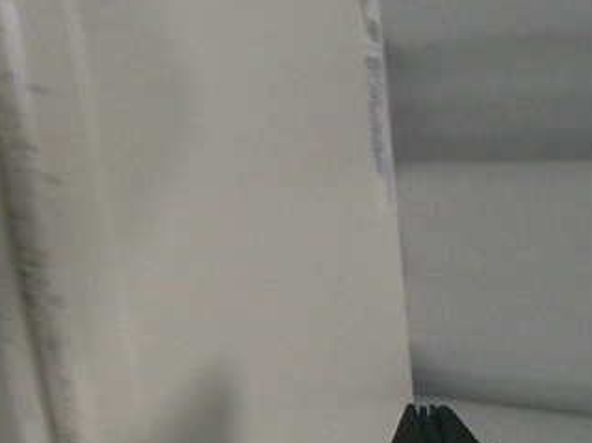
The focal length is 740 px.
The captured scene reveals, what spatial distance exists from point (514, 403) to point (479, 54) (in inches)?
5.68

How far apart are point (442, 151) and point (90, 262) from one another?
21.0 centimetres

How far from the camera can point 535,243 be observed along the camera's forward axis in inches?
10.88

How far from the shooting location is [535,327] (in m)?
0.282

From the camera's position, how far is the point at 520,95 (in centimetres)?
28.5

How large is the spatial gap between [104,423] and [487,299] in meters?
0.204

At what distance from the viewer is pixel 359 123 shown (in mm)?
255

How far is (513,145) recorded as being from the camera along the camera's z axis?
0.946 ft

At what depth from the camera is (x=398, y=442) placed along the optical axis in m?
0.088

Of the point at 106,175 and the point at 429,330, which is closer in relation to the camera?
the point at 106,175

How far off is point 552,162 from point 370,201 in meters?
0.075

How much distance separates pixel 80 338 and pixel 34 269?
0.012 m

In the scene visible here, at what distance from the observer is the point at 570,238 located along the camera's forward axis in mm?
270

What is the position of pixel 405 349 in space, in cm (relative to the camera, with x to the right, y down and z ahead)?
(4.5, 5.3, 30.1)

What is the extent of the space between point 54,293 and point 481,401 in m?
0.242

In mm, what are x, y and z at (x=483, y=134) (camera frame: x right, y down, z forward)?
(75, -35, 293)

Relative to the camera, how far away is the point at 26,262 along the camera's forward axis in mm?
107

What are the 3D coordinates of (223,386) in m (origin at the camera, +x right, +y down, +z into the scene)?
(-0.014, 0.031, 0.140)

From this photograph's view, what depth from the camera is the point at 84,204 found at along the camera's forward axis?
0.365 feet
